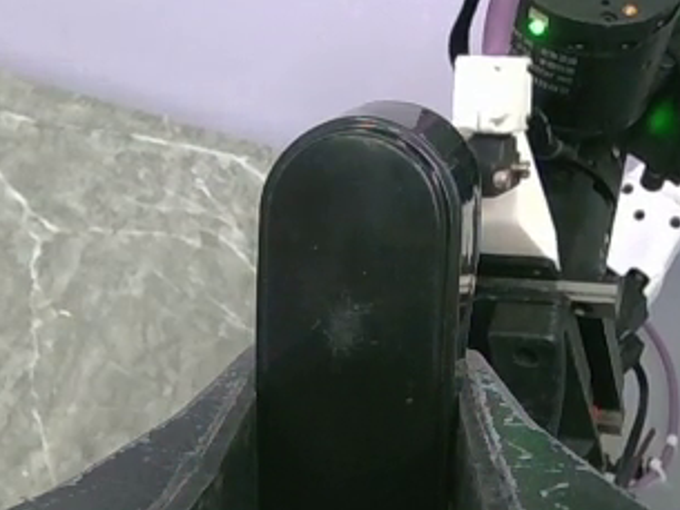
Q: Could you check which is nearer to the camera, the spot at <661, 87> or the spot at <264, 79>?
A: the spot at <661, 87>
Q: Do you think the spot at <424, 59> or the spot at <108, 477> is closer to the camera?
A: the spot at <108, 477>
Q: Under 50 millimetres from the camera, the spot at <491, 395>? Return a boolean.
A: false
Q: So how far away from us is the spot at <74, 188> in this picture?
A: 709 millimetres
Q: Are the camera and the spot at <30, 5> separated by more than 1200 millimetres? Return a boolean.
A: false
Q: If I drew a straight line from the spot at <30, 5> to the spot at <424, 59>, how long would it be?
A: 358 millimetres
